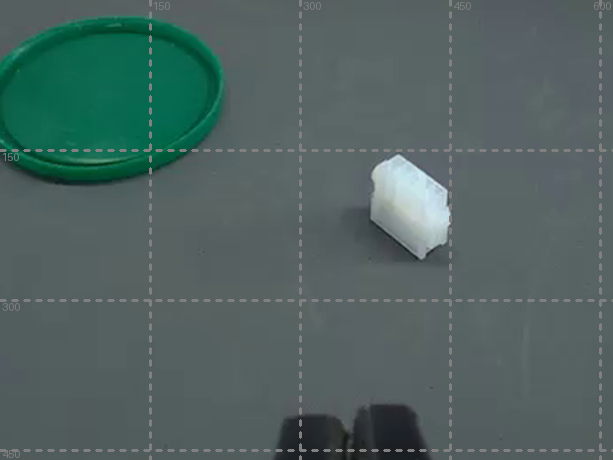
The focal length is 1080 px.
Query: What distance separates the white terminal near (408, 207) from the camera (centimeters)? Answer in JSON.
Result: {"answer_cm": 34.7}
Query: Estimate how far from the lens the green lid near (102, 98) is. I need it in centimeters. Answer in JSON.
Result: {"answer_cm": 40.1}
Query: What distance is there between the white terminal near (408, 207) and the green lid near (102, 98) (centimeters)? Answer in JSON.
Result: {"answer_cm": 12.8}
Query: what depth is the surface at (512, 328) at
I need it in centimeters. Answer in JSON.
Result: {"answer_cm": 33.2}
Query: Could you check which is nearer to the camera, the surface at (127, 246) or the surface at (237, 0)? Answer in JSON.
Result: {"answer": "surface at (127, 246)"}
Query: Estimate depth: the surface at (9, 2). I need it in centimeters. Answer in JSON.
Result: {"answer_cm": 44.9}
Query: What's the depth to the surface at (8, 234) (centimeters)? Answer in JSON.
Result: {"answer_cm": 36.1}
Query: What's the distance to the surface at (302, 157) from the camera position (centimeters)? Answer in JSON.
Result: {"answer_cm": 38.4}
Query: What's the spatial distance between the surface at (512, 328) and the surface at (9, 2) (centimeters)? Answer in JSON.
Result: {"answer_cm": 25.3}
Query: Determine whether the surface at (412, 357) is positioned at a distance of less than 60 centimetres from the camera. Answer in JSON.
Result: {"answer": true}
